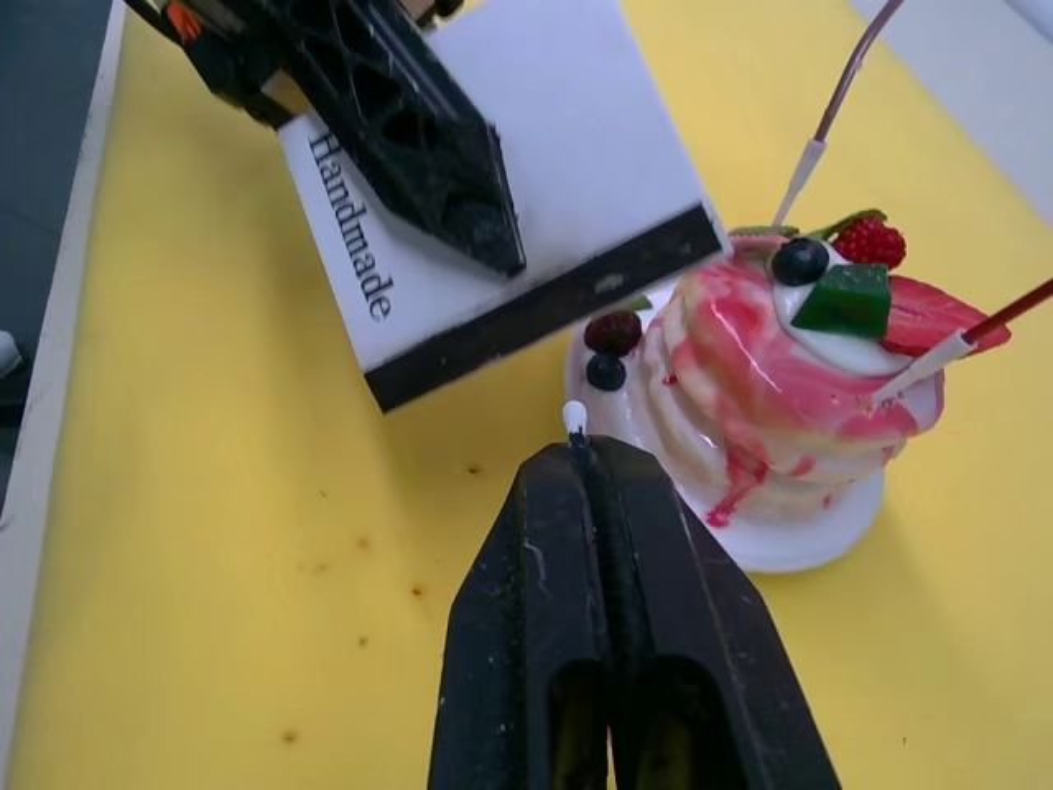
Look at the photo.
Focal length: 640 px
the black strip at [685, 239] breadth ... 0.010 metres.
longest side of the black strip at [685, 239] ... 0.082 metres.
